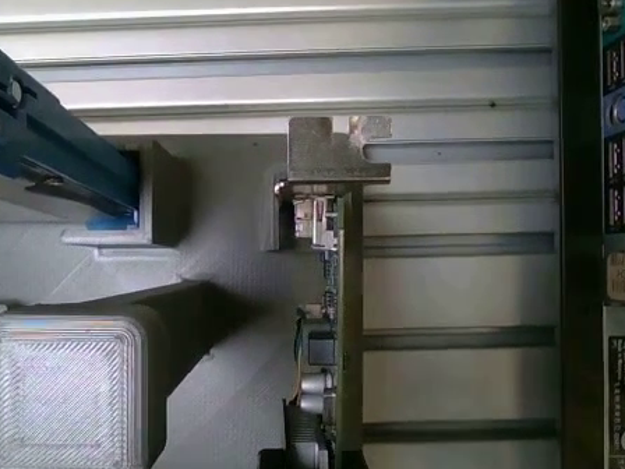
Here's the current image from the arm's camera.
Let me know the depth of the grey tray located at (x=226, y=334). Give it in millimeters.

Somewhere near 225mm.

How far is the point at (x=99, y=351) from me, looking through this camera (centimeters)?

It's about 8.5cm away.

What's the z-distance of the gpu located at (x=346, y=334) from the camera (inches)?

Approximately 5.1in.

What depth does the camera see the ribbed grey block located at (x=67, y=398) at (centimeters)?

8.4cm, roughly.

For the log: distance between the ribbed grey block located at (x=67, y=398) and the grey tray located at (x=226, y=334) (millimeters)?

About 142mm apart.

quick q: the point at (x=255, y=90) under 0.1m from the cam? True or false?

False.

